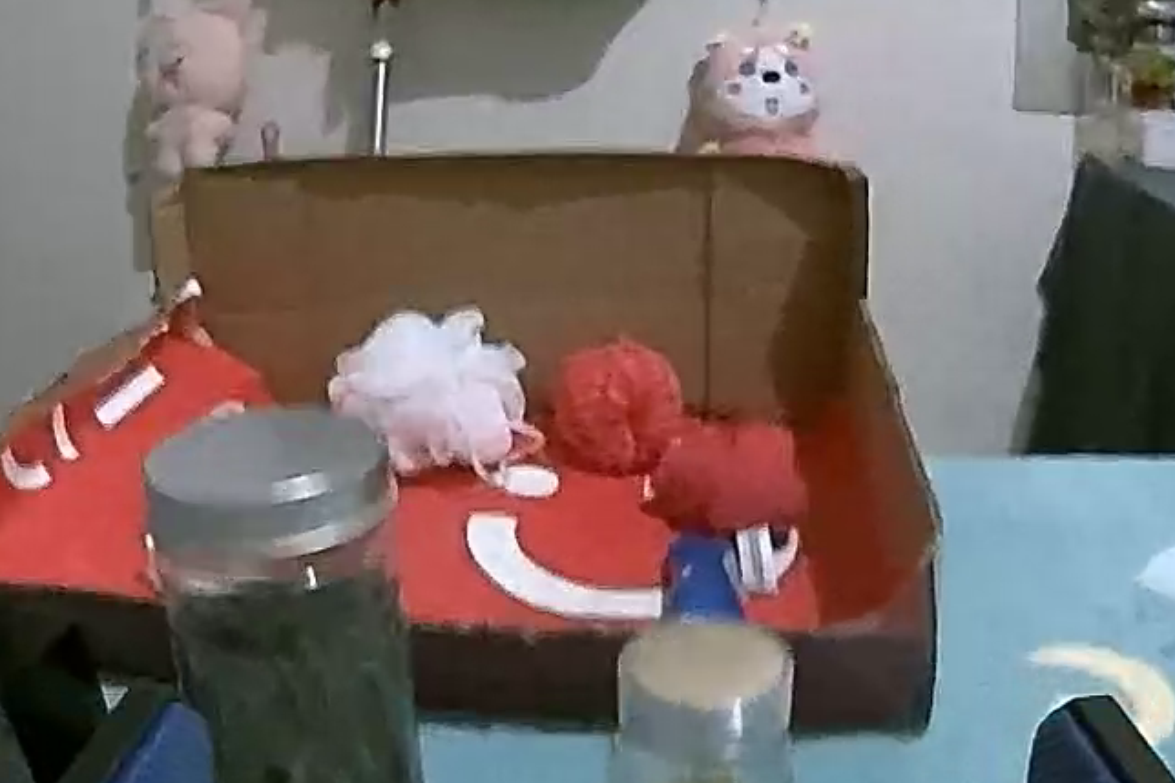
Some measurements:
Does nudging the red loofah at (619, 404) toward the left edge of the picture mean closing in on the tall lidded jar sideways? Yes.
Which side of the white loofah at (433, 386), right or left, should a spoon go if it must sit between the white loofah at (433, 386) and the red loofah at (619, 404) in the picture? Right.
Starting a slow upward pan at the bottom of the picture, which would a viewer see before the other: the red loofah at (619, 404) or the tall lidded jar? The tall lidded jar.
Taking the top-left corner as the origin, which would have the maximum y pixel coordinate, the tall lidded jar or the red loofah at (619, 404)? The tall lidded jar.
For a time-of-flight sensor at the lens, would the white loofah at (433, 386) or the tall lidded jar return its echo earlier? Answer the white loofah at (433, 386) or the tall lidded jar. The tall lidded jar.
